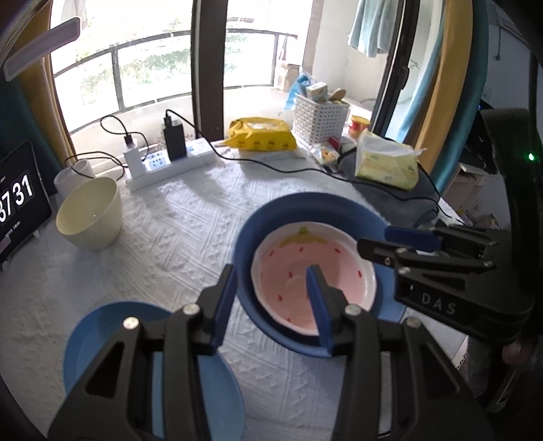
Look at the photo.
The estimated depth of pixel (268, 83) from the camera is 187.9 cm.
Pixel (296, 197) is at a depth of 22.0 cm.
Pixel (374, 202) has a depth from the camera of 33.5 cm.
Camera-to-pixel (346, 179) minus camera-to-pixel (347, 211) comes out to 16.2 cm.
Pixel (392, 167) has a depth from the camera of 31.4 cm.
